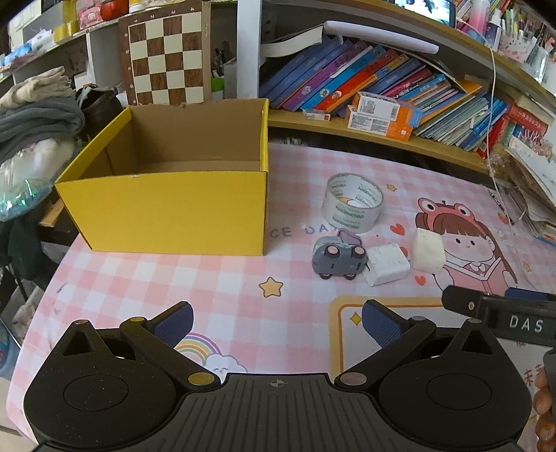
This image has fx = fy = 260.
How far away from the viewer does the pink checked table mat @ (208, 278) sit?
(A) 0.140 meters
(B) 0.070 meters
(C) 0.281 meters
(D) 0.035 meters
-> C
Distance from camera: which is greater, the yellow cardboard box @ (166, 212) or the surface at (340, 80)?
(A) the yellow cardboard box @ (166, 212)
(B) the surface at (340, 80)
-> B
What distance is the surface at (490, 198) from the camera at?
(A) 0.912 meters
(B) 0.468 meters
(C) 0.241 meters
-> B
Does the surface at (338, 208) appear closer to the camera than the surface at (261, 313) in this picture?
(A) No
(B) Yes
-> A
Can you tell how much farther the camera is from the surface at (293, 283) than from the surface at (261, 177)?
(A) 0.062 meters
(B) 0.112 meters
-> A
